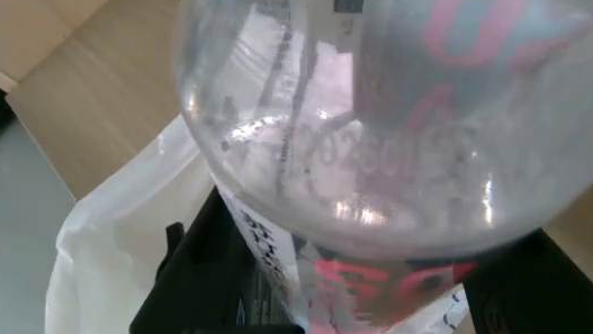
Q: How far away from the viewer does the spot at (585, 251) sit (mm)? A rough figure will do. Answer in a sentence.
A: The depth is 257 mm.
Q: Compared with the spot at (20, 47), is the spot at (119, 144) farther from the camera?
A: No.
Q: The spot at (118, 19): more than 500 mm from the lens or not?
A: Yes.
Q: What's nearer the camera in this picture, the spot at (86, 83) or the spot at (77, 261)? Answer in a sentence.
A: It looks like the spot at (77, 261) is nearer.
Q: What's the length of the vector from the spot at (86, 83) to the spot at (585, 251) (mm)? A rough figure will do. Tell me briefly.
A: About 622 mm.
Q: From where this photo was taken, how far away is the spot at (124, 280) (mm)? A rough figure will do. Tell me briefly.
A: 305 mm, roughly.
